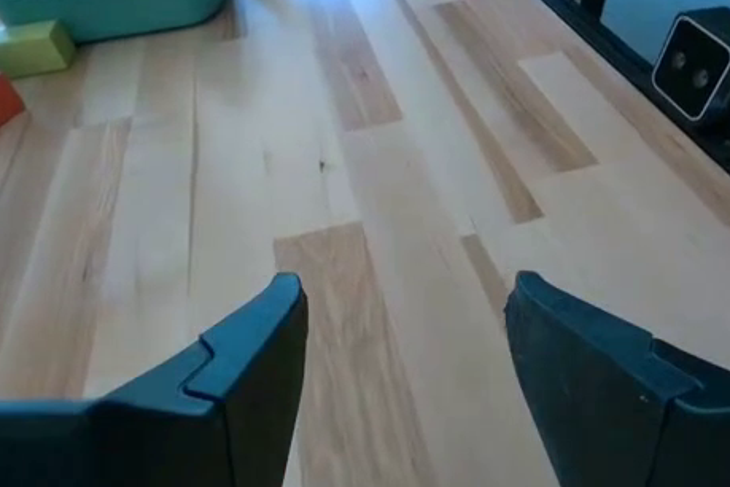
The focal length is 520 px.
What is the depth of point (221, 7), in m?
0.467
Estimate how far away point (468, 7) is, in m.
0.416
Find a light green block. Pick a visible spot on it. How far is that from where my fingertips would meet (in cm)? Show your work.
Where the fingertips would meet: pixel (405, 300), depth ≈ 11.0 cm
Light green block: pixel (23, 51), depth ≈ 40.4 cm
Forward = object depth - fingertip depth = 40.4 - 11.0 = 29.4 cm
Right of the fingertips ≈ -27.6 cm
Down from the fingertips ≈ -14.5 cm
Distance = √(forward² + right² + down²) = √(29.4² + (-27.6)² + (-14.5)²) = 42.9 cm
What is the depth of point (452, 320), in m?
0.223
